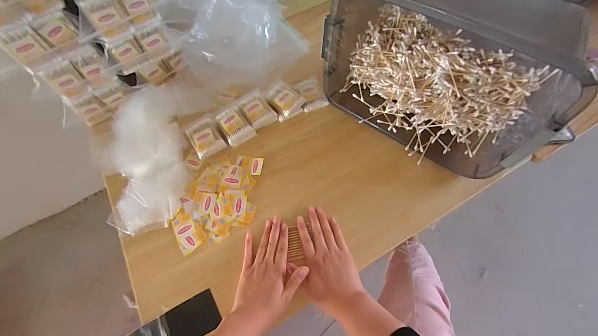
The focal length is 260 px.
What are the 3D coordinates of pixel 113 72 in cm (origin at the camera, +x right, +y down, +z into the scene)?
(-39.4, -20.3, 55.6)

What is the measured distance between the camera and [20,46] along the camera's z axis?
444 millimetres

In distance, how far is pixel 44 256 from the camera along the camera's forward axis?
3.172 feet

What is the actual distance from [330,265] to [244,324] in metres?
0.15

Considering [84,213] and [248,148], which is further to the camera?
[84,213]

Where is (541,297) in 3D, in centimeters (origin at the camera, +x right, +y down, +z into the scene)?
(97.3, 52.1, 104.9)

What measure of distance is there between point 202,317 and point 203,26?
595 mm

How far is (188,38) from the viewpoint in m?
0.59

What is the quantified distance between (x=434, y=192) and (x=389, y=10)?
38.3 centimetres

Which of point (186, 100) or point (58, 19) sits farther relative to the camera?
point (186, 100)

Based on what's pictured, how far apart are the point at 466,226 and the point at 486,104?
0.61 metres

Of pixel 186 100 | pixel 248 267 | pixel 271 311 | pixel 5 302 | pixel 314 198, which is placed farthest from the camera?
pixel 5 302

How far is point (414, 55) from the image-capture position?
48.9 centimetres

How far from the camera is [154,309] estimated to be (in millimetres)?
446

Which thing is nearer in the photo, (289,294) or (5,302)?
(289,294)

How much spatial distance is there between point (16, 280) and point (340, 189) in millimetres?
1215

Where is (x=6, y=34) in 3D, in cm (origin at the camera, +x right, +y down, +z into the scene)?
(-47.8, -21.8, 42.6)

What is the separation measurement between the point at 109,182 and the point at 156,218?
13.4cm

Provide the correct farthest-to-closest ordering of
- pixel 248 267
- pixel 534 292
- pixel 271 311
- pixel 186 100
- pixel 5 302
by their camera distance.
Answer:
pixel 534 292 > pixel 5 302 > pixel 186 100 > pixel 248 267 > pixel 271 311

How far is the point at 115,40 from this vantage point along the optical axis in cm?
50.8

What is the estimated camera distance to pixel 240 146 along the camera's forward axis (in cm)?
56.3

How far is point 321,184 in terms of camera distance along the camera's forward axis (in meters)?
0.52

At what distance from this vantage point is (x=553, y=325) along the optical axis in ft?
3.30
